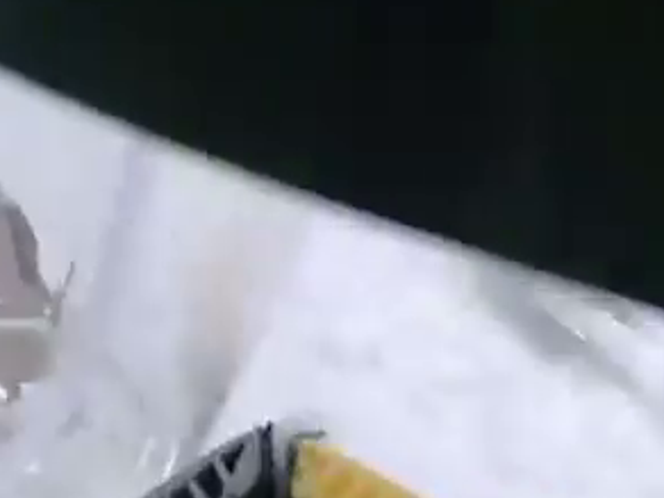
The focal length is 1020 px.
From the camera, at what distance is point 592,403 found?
0.24m

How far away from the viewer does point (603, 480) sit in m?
0.23

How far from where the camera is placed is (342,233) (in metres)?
0.29

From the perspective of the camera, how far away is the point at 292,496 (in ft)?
0.41

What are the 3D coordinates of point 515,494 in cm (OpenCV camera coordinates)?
(4.2, 5.6, 23.1)

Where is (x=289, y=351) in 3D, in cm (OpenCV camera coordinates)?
(-1.1, 2.7, 26.7)

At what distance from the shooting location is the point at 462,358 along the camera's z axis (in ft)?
0.85

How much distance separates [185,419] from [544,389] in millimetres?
90

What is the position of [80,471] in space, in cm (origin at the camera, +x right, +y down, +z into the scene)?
(-6.2, 5.5, 25.2)

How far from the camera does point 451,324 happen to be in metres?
0.27

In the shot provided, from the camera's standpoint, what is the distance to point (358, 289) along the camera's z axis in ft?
0.91

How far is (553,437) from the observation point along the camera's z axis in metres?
0.24

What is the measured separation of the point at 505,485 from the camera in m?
0.23
